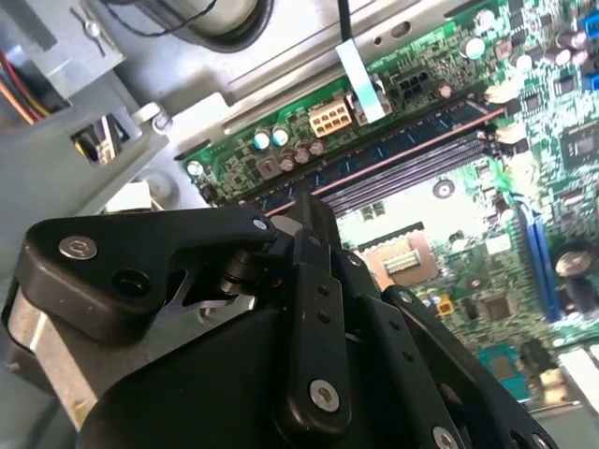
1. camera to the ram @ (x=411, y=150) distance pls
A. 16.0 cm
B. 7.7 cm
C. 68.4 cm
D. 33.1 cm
A
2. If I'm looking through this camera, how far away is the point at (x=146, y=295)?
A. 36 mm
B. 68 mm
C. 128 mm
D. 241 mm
B
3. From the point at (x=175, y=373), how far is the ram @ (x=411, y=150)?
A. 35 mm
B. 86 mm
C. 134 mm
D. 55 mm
C
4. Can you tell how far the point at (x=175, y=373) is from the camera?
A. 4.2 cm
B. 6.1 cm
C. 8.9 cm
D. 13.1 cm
B
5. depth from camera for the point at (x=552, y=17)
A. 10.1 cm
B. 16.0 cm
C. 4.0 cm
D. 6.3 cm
B
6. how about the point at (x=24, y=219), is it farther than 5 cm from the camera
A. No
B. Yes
B
